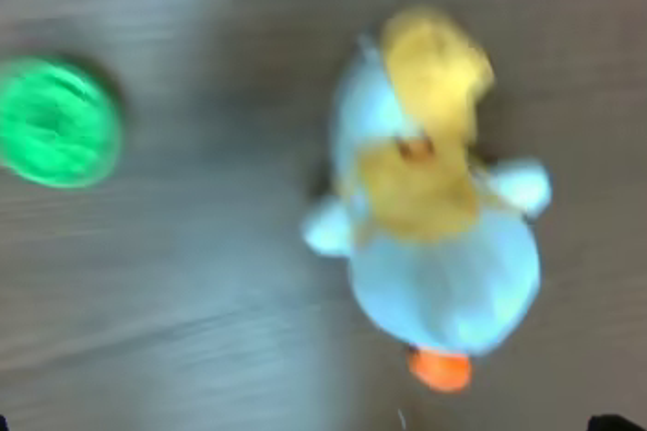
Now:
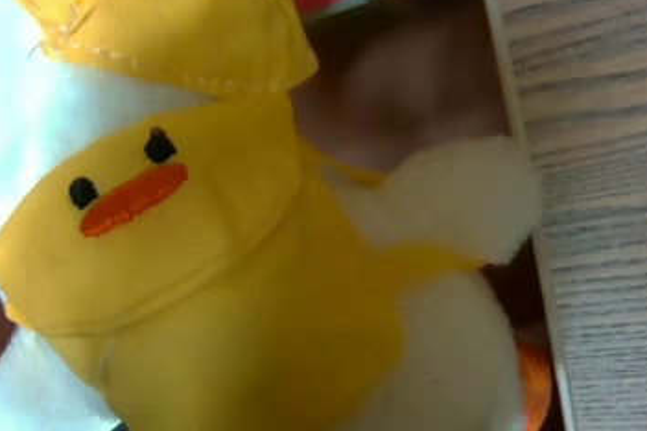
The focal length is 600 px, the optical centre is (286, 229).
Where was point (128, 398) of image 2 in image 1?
moved
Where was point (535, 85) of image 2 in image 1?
out of view
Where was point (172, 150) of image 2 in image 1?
moved
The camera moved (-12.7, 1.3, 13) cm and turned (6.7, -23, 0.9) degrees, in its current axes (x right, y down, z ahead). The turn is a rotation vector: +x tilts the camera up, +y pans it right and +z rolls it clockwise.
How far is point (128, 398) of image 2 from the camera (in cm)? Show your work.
Same point in image 1: it moved, so can't triangulate
Estimated depth ~ 7.1 cm
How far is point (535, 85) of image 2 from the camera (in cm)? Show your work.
Same point in image 1: out of view, so can't triangulate
Estimated depth ~ 17.1 cm
